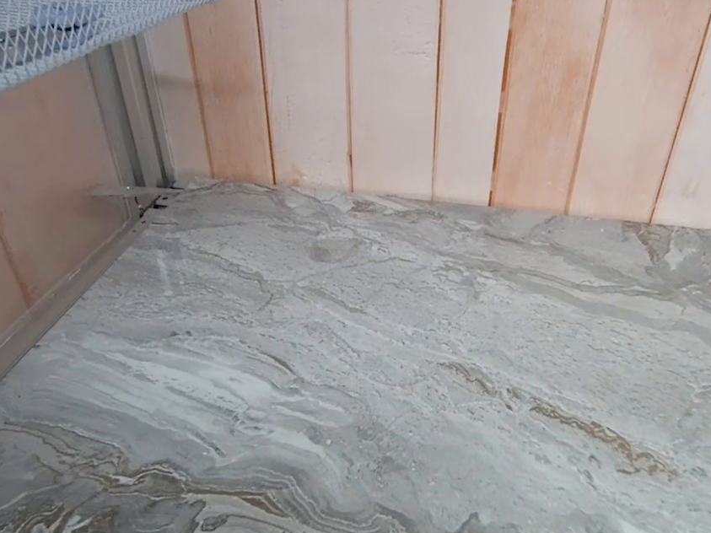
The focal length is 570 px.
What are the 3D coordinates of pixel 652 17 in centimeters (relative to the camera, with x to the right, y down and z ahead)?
(21.3, -16.5, 39.7)

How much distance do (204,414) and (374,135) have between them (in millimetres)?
277

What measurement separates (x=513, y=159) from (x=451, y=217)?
0.08m

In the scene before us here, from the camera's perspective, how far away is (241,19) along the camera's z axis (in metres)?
0.47

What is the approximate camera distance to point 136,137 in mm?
496

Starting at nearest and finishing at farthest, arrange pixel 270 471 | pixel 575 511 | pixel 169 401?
pixel 575 511 → pixel 270 471 → pixel 169 401

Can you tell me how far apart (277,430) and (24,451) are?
0.345ft

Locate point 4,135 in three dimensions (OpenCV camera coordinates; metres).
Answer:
(-0.212, -0.072, 0.400)

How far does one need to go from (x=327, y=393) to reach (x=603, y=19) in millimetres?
320

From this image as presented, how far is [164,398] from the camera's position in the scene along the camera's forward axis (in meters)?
0.29

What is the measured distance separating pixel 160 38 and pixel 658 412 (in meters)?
0.44

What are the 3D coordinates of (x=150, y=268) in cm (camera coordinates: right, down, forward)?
(-12.4, 0.4, 37.9)

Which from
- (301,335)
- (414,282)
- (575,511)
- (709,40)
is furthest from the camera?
(709,40)

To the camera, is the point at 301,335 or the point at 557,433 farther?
the point at 301,335

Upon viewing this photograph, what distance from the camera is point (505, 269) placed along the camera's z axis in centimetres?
36.9

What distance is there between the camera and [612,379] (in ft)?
0.92

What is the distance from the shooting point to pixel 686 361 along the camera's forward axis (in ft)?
0.95

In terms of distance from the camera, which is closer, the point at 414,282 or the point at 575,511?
the point at 575,511

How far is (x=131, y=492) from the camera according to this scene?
0.796 feet

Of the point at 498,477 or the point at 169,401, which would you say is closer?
the point at 498,477

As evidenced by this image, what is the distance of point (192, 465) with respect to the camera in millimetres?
252

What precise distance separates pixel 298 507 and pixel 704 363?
0.23 m

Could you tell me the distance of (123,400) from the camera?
286 millimetres
